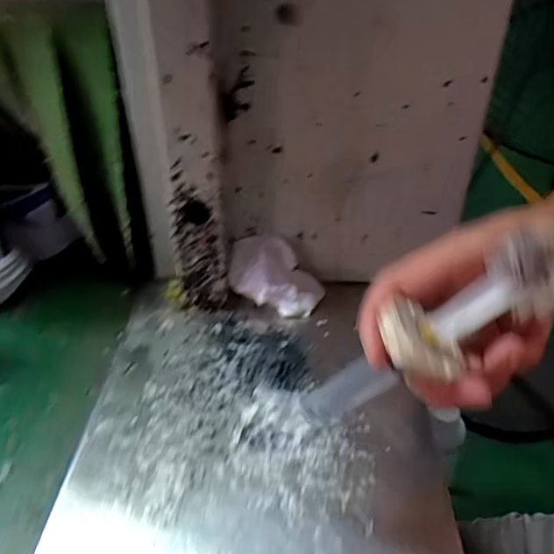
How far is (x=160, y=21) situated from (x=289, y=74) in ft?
0.325

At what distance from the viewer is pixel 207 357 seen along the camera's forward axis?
40.8cm

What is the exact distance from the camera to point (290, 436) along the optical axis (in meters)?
0.339

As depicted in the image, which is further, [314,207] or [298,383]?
[314,207]

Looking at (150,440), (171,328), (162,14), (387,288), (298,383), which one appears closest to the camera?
(387,288)

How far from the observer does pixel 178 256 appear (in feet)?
1.382

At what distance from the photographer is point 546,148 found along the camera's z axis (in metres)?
0.990

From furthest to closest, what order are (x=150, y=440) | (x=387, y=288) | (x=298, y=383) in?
(x=298, y=383), (x=150, y=440), (x=387, y=288)

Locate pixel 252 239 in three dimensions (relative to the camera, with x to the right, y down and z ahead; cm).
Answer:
(-2.2, -3.2, 45.3)

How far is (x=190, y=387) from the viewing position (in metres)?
0.382

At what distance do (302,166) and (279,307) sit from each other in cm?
12.0

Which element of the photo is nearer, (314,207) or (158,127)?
(158,127)

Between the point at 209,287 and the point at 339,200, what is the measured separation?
0.132m

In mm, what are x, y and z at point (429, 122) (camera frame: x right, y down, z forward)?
(115, -116, 391)

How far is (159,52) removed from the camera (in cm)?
33.0

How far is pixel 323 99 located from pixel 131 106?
0.469 feet

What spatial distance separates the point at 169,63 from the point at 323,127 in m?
0.126

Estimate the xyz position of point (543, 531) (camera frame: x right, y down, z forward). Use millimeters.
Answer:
(234, 224, 457)

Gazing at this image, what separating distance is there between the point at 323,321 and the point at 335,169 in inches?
4.99

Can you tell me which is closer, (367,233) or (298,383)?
(298,383)

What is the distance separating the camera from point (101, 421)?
0.360 m

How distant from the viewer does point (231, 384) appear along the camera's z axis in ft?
1.255

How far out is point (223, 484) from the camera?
1.047 feet
